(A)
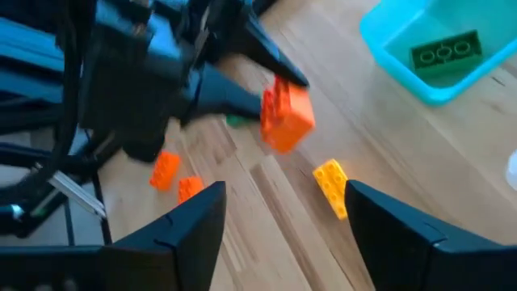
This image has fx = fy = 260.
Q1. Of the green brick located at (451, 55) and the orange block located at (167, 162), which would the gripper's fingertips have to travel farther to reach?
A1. orange block

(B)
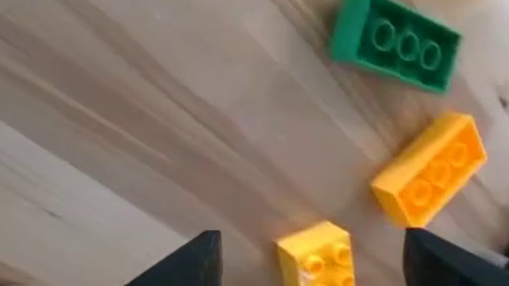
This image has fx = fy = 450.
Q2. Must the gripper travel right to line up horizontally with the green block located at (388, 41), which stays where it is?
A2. yes

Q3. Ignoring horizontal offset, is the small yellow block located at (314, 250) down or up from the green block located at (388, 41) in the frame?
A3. down

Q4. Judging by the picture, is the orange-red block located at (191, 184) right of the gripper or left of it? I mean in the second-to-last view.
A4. left

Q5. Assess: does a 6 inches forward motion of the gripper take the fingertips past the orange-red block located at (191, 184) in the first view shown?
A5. no

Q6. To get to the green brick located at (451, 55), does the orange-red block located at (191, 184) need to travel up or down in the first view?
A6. up

